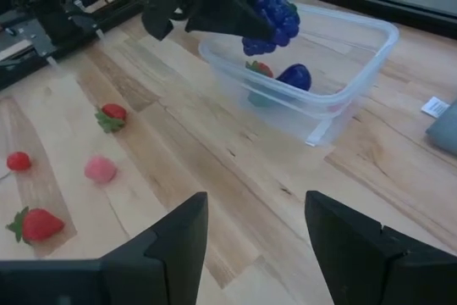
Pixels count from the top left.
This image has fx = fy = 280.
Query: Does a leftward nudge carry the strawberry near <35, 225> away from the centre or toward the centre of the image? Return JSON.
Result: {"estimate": "away from the centre"}
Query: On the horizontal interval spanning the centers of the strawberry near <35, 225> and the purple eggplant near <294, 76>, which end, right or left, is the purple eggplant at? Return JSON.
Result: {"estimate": "right"}
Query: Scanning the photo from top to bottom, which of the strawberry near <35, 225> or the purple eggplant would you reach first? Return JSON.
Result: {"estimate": "the purple eggplant"}
